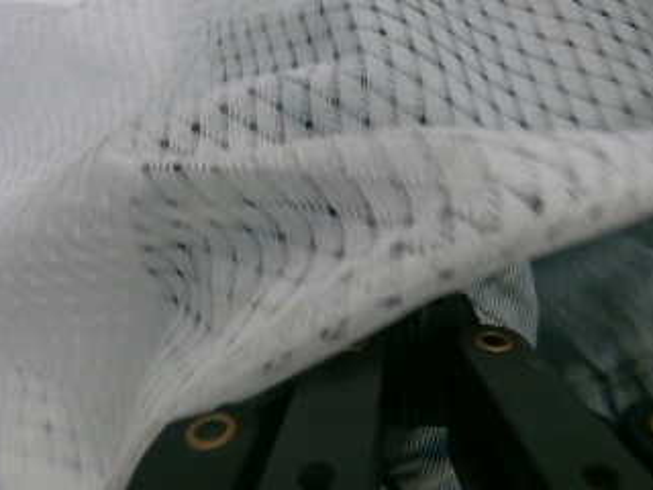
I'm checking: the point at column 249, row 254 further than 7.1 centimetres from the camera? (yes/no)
Yes.
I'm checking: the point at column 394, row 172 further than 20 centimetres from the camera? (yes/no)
No.
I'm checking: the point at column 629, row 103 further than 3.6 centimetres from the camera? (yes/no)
Yes.
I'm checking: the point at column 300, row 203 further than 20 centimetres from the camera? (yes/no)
No.
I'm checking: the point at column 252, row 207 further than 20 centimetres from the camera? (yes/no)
No.
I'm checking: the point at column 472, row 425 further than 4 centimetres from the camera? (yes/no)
Yes.
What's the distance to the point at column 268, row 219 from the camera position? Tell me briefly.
Around 8.9 centimetres.
